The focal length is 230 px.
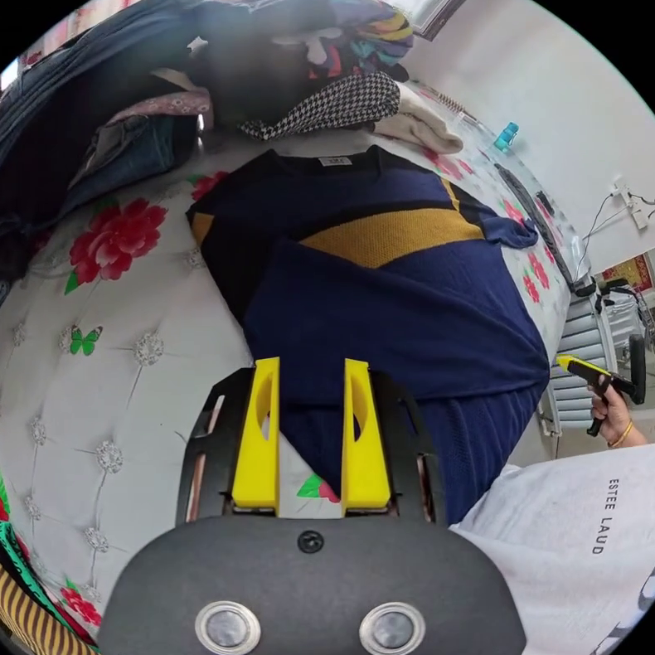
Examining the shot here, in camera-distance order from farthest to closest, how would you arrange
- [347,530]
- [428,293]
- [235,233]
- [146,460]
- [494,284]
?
[494,284], [428,293], [235,233], [146,460], [347,530]

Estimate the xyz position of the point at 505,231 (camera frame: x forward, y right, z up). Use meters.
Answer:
(0.518, 0.492, 0.281)

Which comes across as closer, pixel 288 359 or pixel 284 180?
pixel 288 359

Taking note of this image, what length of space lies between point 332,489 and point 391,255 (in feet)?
1.032

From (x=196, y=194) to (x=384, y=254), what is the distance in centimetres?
28.5

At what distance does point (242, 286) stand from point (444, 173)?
0.631 metres

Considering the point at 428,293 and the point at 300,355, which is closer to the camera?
the point at 300,355

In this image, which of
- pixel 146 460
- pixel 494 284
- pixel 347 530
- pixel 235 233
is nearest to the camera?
pixel 347 530

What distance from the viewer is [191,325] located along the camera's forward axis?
22.6cm

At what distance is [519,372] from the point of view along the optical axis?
1.131ft

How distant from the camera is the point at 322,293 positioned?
268 mm

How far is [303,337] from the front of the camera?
9.49 inches

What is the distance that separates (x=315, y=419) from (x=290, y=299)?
130 millimetres

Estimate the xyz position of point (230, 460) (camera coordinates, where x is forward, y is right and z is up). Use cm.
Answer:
(6.3, -3.2, -4.2)

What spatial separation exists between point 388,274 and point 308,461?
0.810 feet

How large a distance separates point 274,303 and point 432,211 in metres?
0.371

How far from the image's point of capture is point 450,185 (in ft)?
1.626

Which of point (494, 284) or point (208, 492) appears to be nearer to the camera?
point (208, 492)

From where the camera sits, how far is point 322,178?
0.353 metres

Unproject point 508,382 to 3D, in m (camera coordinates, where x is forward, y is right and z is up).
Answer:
(0.330, 0.320, -0.085)

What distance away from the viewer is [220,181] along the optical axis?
29.5 cm

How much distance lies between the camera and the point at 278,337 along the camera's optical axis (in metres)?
0.231

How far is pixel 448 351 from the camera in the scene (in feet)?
1.003
